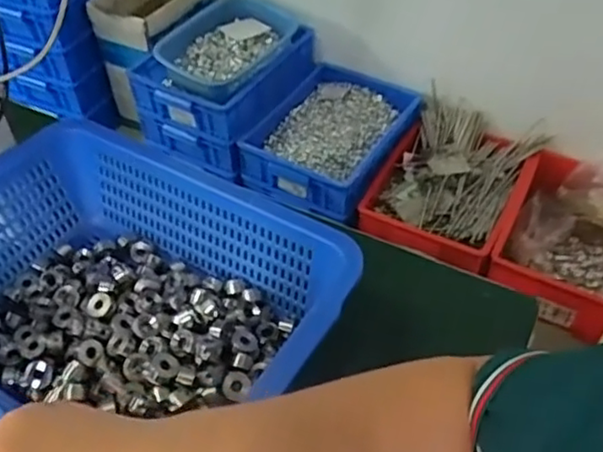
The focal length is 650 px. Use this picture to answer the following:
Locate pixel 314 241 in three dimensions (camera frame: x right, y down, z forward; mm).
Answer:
(10, 11, 465)

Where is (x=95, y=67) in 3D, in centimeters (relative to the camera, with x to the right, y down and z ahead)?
(-61.9, -47.6, 194.4)

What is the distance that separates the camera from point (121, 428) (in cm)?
28.5

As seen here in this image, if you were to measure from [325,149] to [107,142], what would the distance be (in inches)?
43.35

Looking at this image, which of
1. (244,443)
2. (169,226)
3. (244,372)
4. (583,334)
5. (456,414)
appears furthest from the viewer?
(583,334)

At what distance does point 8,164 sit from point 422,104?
1.241 metres

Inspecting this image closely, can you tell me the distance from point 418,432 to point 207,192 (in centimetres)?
24.9

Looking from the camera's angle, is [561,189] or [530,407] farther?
[561,189]

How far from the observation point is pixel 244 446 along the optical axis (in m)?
0.302

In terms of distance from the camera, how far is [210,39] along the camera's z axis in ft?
5.975

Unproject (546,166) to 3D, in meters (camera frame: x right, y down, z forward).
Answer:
(0.575, -0.139, 1.516)

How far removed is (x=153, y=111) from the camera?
1695mm

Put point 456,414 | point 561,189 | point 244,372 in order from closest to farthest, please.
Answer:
point 456,414, point 244,372, point 561,189

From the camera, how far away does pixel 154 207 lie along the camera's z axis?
1.821 feet

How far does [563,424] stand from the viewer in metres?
0.309

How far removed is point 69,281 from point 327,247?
230 mm

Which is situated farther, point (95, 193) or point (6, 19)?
point (6, 19)

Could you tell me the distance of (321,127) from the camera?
5.548ft

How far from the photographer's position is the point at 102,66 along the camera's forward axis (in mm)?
1946

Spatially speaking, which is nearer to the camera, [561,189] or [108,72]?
[561,189]

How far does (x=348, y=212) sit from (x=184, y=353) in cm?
107.3

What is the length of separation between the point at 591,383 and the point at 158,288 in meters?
0.330

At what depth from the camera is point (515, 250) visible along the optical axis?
151.3cm
